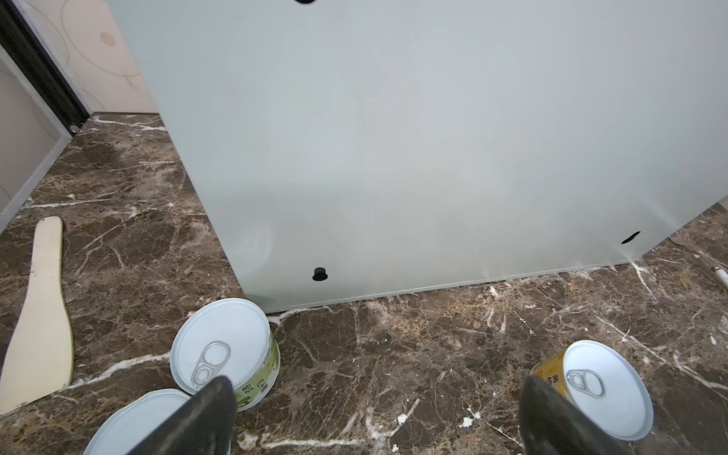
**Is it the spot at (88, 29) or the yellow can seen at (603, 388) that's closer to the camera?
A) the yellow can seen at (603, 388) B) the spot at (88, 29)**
A

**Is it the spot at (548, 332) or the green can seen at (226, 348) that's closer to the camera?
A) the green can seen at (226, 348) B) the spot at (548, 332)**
A

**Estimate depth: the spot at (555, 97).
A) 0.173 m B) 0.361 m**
A

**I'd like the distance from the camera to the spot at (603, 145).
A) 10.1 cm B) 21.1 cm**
B

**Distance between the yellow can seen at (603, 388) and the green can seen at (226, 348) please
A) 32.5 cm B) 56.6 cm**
A

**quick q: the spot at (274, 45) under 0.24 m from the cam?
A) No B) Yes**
B

